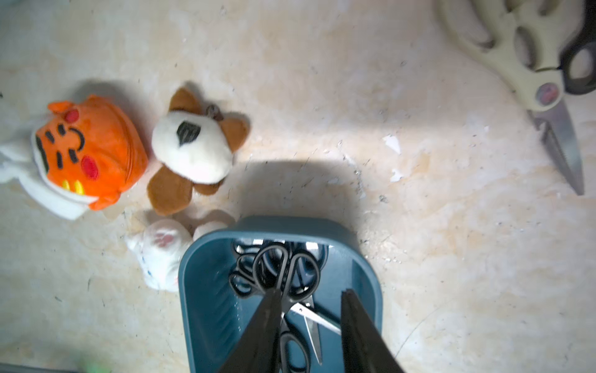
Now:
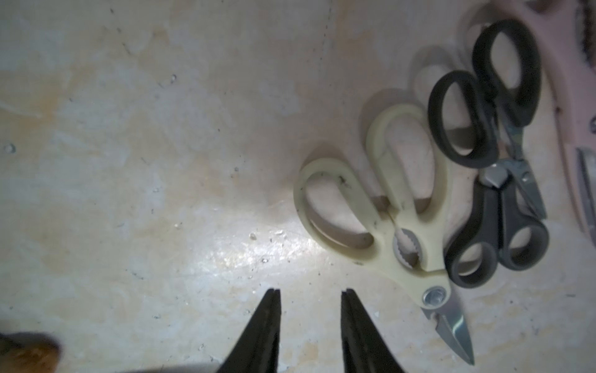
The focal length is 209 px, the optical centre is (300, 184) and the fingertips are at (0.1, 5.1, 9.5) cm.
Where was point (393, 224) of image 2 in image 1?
[515, 18]
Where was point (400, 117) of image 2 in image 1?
out of view
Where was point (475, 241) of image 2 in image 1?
[586, 41]
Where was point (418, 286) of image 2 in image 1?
[533, 81]
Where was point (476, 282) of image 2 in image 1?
[586, 87]
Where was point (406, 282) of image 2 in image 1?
[521, 75]
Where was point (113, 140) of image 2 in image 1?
out of view
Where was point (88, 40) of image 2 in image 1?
out of view
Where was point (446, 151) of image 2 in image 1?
out of view
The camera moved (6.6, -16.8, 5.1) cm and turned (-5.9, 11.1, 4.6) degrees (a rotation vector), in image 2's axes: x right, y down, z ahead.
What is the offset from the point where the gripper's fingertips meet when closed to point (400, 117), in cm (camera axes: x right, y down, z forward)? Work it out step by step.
In image 1: out of view, so can't triangulate
Depth by eye ≈ 10.9 cm
Right of the camera ≈ 5.2 cm
Down from the camera ≈ -3.2 cm
Offset = (right, down, depth) - fingertips = (5.2, -3.2, 10.9) - (0.1, 5.1, 9.5) = (5.1, -8.3, 1.4) cm
Would closing now pinch that exact spot? no
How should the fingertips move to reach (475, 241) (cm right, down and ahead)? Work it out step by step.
In image 1: (586, 41)
Lens distortion: small
Without the rotation = (586, 41) rotated by (5.9, -11.1, -4.6) degrees = (498, 22)
Disparity in y = 22 - 241 = -219 px
Pixels from centre = 22 - 184 = -162 px
Depth = (focal length × move down - pixels from centre × move ahead) / disparity = (209 × (-16.8) - (-162) × 5.1) / (-219) = (-3511.2 - (-826.2)) / (-219) = -2685 / (-219) = 12.3 cm
Right of the camera ≈ 10.3 cm
Down from the camera ≈ 3.1 cm
Offset = (right, down, depth) - fingertips = (10.3, 3.1, 12.3) - (0.1, 5.1, 9.5) = (10.2, -2.0, 2.8) cm
Would closing now pinch that exact spot? no
